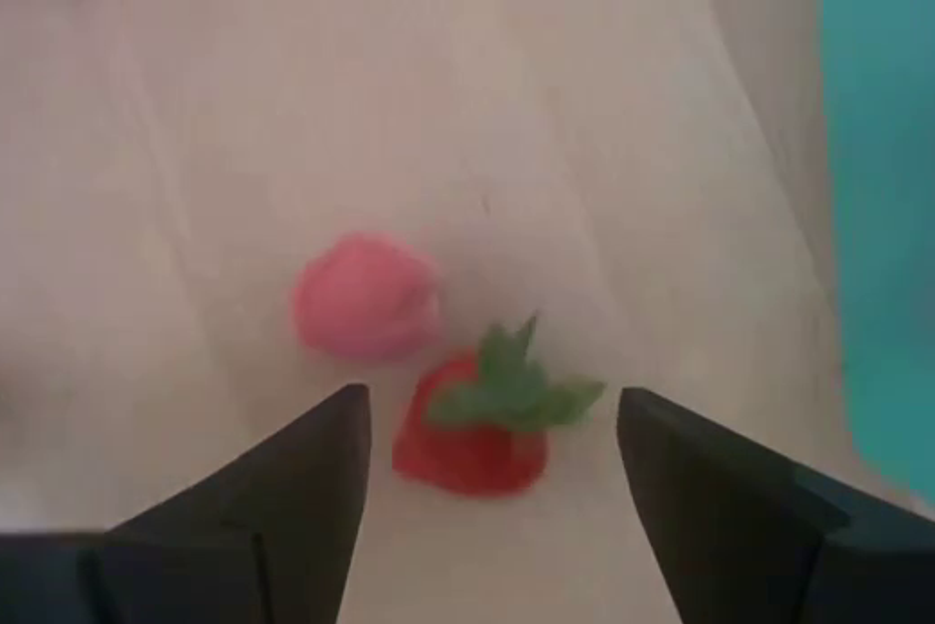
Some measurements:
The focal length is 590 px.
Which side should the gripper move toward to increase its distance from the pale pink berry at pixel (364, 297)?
Right
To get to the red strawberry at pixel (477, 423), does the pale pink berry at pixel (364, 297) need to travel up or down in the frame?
Down
